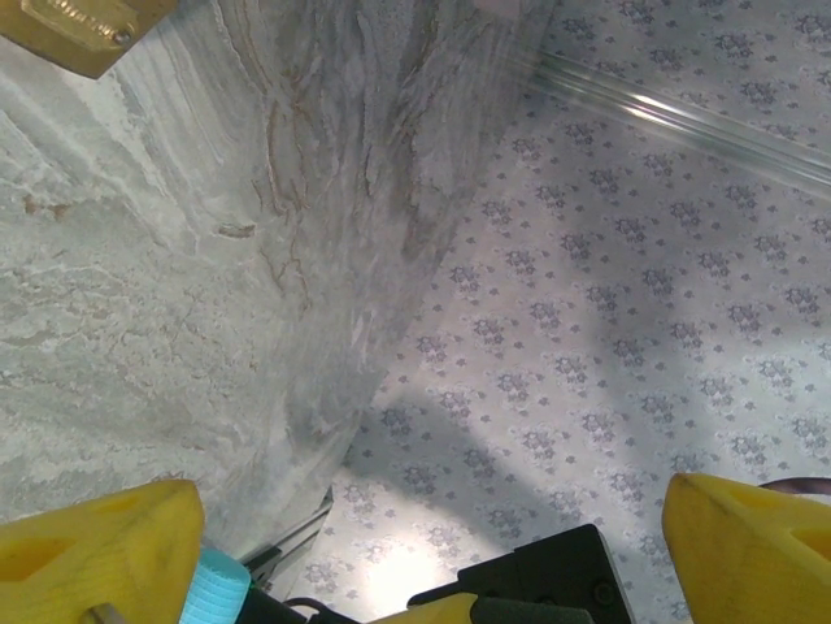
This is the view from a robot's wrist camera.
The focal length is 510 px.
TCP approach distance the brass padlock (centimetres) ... 4
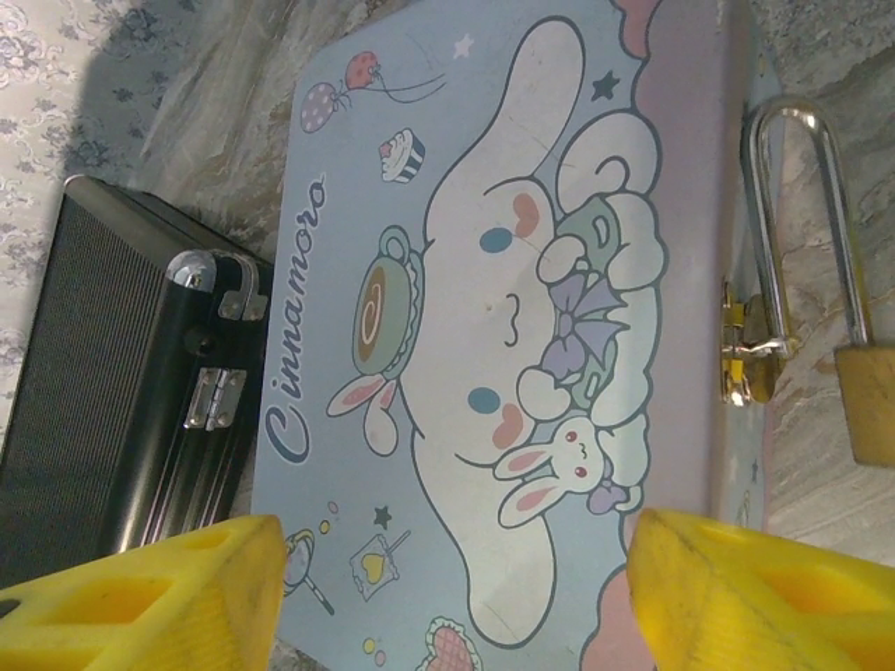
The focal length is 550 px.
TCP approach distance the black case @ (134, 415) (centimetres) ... 14
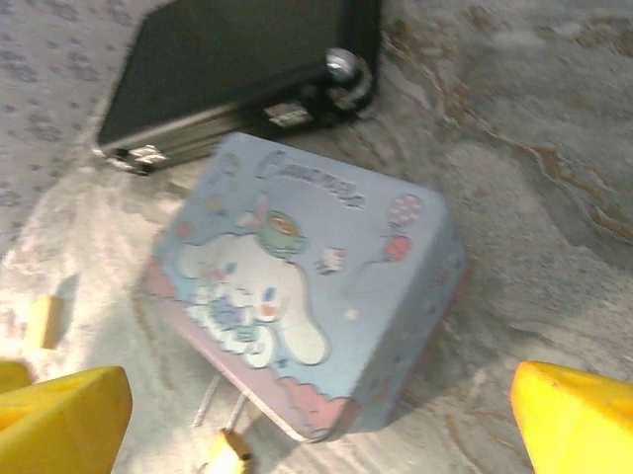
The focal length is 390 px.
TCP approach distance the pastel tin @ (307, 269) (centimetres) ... 10
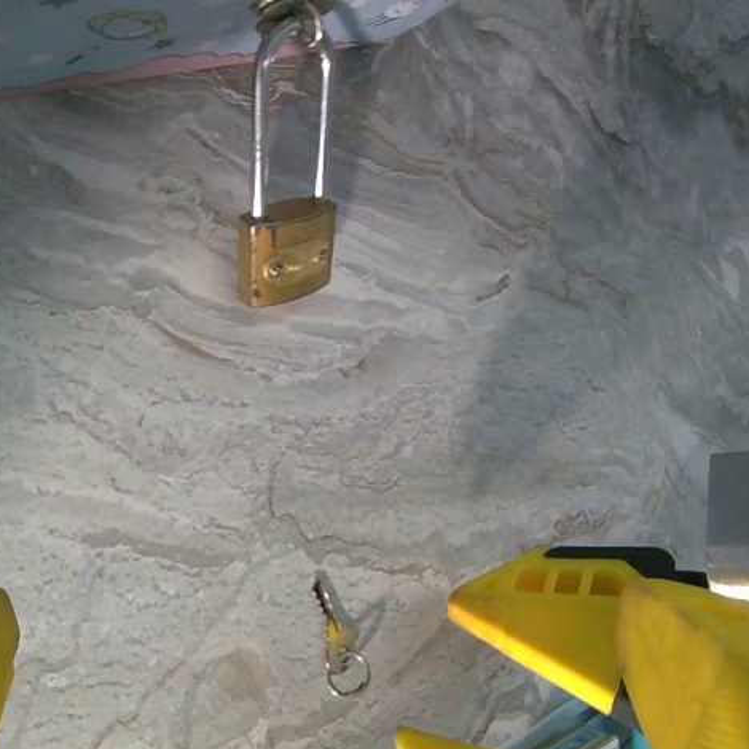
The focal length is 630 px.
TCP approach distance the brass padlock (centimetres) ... 10
